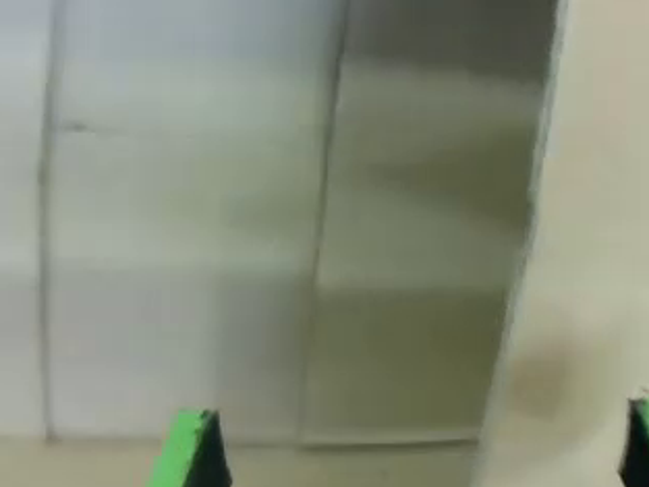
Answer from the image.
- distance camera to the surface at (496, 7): 26.1 centimeters.
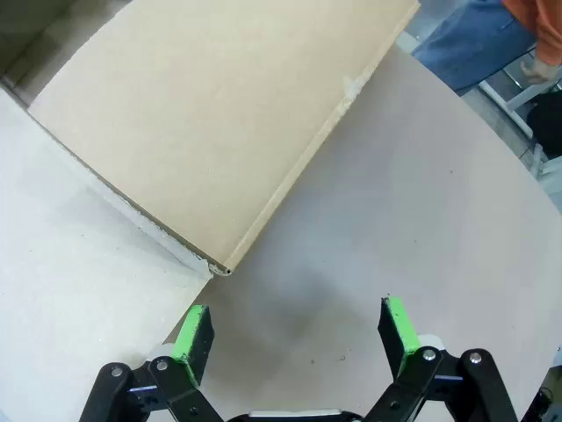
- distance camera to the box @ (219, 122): 13.9 centimeters.
